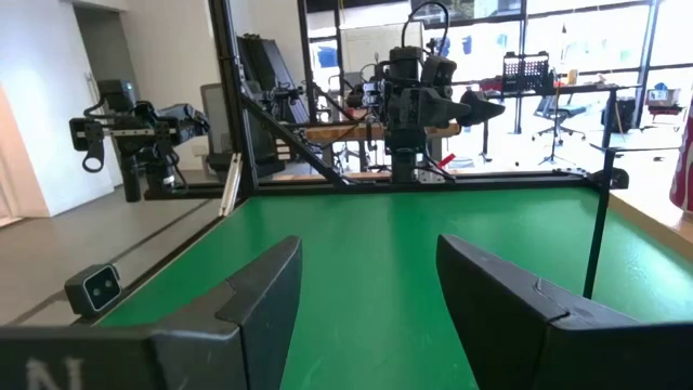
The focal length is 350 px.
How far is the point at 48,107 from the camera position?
10.654 feet

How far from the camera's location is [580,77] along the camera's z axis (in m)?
3.359

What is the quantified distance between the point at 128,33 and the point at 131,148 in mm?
3774

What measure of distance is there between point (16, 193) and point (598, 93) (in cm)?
536.2

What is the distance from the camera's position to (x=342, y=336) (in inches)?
13.42

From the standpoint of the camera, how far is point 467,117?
599 millimetres

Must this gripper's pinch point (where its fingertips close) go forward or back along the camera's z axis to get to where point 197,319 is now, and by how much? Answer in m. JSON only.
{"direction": "back", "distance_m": 0.050}

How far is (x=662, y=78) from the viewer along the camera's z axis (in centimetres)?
328.8

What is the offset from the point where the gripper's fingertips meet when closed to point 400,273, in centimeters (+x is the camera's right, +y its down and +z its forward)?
(5.8, 8.2, 33.8)

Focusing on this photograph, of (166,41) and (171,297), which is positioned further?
(166,41)

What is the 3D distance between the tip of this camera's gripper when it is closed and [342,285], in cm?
34.1

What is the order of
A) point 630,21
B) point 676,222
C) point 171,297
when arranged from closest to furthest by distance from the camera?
point 676,222
point 171,297
point 630,21

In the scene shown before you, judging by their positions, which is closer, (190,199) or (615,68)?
(190,199)

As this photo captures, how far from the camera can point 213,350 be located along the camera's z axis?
0.048 m

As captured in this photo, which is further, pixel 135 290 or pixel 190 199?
pixel 190 199

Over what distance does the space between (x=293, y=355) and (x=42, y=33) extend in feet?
14.336

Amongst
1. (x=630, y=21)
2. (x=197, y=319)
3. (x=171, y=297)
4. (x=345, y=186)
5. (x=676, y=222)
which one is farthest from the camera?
(x=630, y=21)

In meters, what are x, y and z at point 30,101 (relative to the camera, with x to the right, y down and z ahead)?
(-2.819, -0.831, 3.115)

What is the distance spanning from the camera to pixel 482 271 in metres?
0.080

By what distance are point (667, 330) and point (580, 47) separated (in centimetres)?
416.5

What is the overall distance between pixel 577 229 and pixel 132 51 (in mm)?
4485

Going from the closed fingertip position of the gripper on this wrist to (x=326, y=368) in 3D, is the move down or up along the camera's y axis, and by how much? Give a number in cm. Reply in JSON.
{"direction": "down", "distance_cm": 13.2}

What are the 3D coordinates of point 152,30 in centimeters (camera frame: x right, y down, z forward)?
(-205.3, -172.8, 368.8)

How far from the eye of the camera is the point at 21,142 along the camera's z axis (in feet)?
9.861

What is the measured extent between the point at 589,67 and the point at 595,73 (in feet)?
0.277

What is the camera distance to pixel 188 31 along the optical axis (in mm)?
3659

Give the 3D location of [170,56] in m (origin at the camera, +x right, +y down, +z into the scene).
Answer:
(-1.881, -1.471, 3.741)
